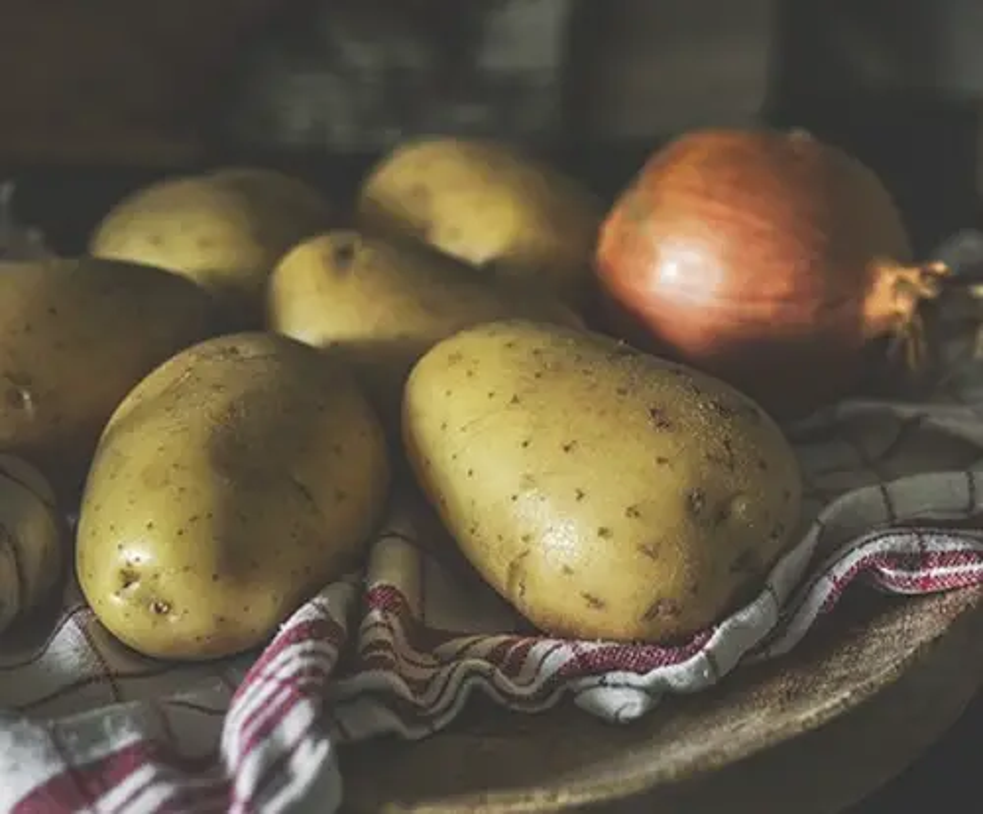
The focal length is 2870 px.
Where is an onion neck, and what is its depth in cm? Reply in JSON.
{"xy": [903, 305], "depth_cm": 75.4}
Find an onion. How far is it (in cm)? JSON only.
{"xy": [765, 264], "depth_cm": 75.3}
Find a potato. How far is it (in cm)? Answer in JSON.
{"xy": [600, 478], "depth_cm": 65.9}
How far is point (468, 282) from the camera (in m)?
0.745
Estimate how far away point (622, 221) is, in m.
0.786
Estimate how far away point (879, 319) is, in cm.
75.9
